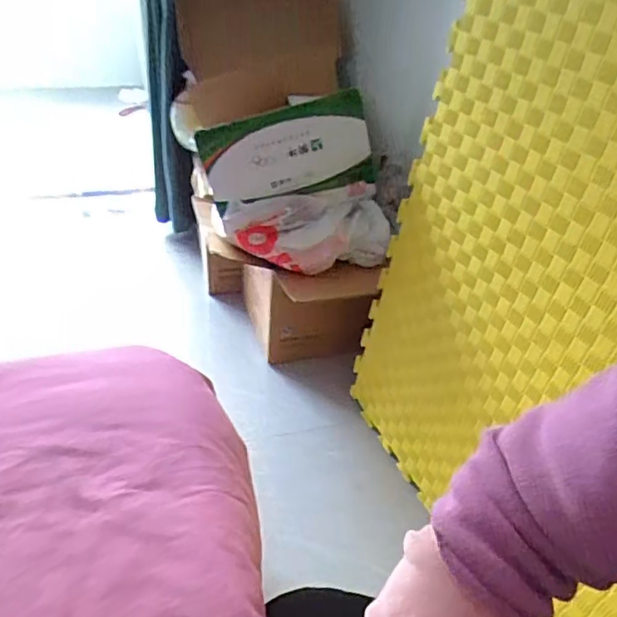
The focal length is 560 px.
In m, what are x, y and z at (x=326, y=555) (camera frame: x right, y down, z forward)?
(0.034, 0.468, 1.062)

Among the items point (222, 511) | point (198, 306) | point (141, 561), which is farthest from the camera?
point (198, 306)

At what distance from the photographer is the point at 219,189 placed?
44.47 inches

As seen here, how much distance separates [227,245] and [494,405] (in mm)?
619

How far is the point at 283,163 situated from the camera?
1.116 m

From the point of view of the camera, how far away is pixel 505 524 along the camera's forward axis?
1.026ft

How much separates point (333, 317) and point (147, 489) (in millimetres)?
867

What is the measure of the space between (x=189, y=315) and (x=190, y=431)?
97.2 centimetres

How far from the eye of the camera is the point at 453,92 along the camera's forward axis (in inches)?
36.25

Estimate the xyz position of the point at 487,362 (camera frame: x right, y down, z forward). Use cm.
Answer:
(29.3, 8.8, 91.7)

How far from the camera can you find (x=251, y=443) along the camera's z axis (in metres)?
1.215

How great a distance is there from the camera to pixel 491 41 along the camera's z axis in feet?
2.772

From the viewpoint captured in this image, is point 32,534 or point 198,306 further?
point 198,306

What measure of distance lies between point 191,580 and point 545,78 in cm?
74.4

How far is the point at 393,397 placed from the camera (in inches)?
45.91

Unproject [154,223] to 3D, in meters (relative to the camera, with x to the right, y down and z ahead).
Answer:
(-0.494, -0.273, 1.793)

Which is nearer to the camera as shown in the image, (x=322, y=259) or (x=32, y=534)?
(x=32, y=534)

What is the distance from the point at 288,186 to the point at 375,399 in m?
0.488

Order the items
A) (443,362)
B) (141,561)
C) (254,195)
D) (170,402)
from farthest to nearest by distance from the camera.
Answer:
1. (254,195)
2. (443,362)
3. (170,402)
4. (141,561)

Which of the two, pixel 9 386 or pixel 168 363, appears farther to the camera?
pixel 168 363

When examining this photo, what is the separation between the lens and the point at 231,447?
0.611 meters

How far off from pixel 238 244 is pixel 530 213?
597mm

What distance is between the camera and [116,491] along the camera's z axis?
1.737 feet
